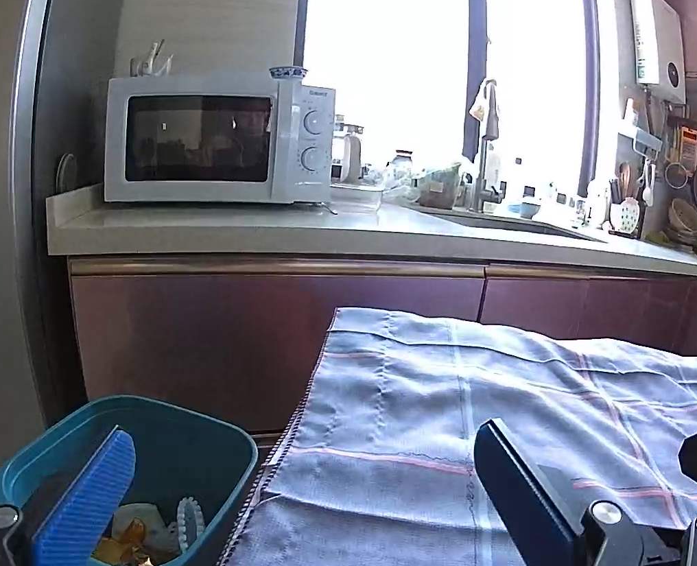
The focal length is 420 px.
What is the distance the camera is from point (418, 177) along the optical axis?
1251 millimetres

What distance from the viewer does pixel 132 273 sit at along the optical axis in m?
0.570

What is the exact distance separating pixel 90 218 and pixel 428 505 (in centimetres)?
66.0

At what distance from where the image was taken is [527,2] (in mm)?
1418

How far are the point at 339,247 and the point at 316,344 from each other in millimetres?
167

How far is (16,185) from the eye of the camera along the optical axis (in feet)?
1.342

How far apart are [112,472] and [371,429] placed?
0.230 meters

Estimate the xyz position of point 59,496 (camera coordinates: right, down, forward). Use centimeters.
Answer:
(-6.3, 4.7, 6.8)

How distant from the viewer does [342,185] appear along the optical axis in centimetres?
96.5

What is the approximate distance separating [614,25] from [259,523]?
228.5 cm

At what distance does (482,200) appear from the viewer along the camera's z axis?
4.350 feet

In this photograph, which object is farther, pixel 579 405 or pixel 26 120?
pixel 26 120

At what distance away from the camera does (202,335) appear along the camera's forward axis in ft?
2.080

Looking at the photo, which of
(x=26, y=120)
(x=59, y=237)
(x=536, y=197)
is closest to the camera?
(x=26, y=120)

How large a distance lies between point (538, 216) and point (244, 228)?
4.045 feet

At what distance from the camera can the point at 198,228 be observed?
0.586m

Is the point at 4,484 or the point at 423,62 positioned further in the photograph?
the point at 423,62

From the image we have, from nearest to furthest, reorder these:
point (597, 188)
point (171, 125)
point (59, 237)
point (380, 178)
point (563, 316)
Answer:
point (59, 237)
point (171, 125)
point (563, 316)
point (380, 178)
point (597, 188)

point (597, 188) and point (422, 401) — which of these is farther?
point (597, 188)

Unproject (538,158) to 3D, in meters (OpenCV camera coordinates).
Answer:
(0.820, -0.535, 1.633)

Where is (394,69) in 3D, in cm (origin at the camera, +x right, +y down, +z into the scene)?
(17.3, -73.3, 132.1)

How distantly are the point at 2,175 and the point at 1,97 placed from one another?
0.105 meters

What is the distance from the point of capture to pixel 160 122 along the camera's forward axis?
703 mm
